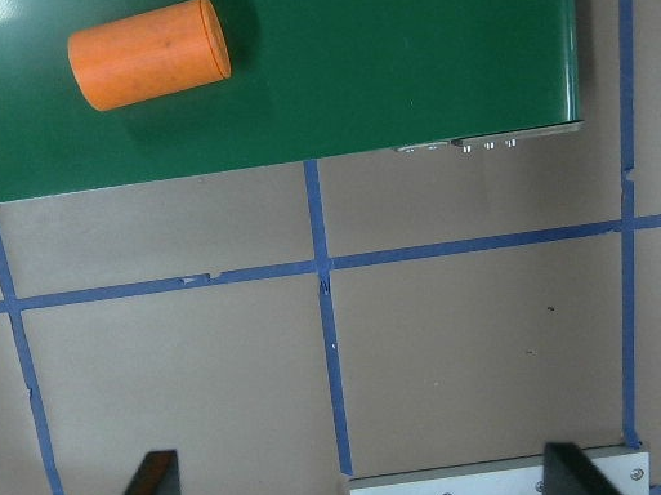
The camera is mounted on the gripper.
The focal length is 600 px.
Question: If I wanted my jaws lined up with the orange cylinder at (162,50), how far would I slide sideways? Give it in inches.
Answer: 3.8 to the left

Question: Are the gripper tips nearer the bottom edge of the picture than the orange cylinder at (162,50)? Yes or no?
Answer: yes

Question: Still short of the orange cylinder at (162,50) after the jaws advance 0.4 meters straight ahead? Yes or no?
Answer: no

